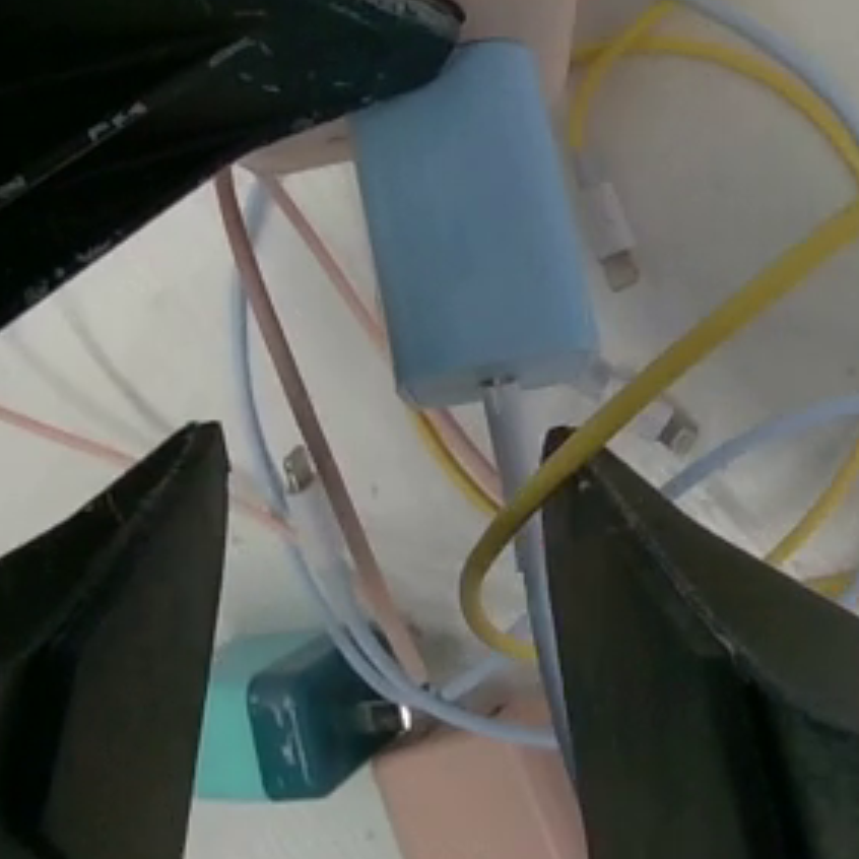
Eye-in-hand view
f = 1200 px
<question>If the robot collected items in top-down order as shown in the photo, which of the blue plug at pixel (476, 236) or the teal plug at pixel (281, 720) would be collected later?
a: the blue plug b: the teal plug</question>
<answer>b</answer>
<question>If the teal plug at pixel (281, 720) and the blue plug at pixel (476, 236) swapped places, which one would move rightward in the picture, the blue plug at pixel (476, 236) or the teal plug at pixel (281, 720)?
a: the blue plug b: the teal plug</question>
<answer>b</answer>
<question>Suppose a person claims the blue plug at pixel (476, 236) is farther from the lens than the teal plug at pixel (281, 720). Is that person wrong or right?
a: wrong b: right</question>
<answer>a</answer>
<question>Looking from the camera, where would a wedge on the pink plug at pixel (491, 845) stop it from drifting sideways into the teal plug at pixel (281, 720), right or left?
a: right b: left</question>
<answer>b</answer>
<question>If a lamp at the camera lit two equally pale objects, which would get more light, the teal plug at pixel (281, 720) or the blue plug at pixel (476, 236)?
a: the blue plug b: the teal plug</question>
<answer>a</answer>
